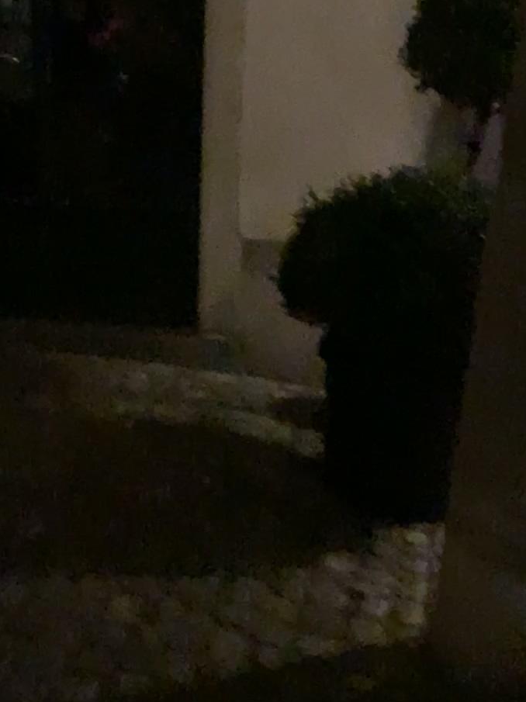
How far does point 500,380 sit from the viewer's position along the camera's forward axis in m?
2.54

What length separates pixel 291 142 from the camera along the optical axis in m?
4.52

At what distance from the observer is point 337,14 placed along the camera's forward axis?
14.3ft

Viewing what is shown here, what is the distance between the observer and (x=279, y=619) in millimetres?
2988

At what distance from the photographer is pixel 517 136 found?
2426 mm

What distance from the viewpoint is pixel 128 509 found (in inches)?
138

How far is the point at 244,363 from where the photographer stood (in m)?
4.75

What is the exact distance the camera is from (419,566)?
334 centimetres

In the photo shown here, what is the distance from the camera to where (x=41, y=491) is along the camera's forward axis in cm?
357
